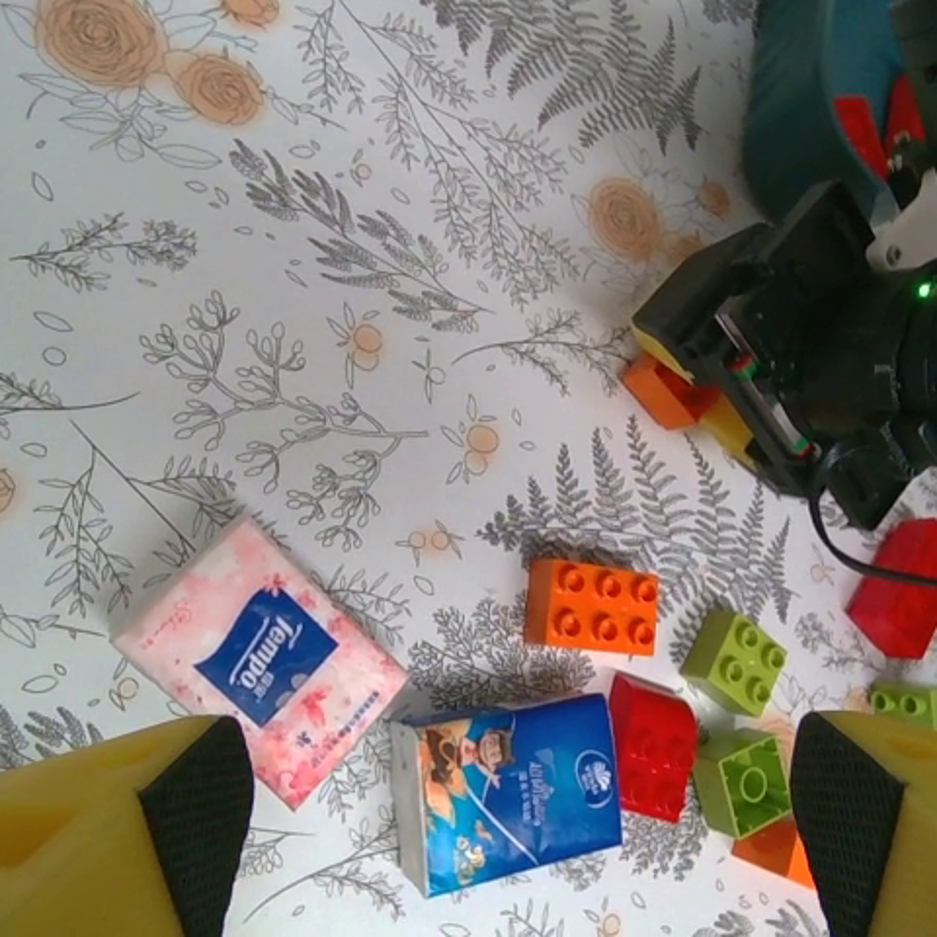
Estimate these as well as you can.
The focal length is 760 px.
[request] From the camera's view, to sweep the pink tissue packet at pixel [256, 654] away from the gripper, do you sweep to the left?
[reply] yes
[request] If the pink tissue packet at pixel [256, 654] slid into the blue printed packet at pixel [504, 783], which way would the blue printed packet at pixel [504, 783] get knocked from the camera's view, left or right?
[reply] right
